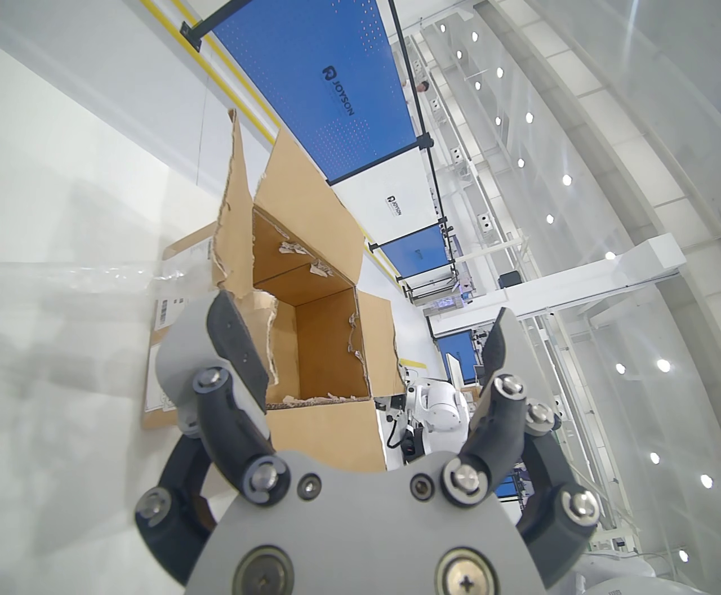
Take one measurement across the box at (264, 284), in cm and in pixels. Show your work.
Real size ≈ 46.1 cm
Opposite edges: (162, 264), (391, 311)
Size in the image = √((391 - 162)² + (311 - 264)²) = 234 px
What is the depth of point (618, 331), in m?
6.440
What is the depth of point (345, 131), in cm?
221.6
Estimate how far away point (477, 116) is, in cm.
788.3
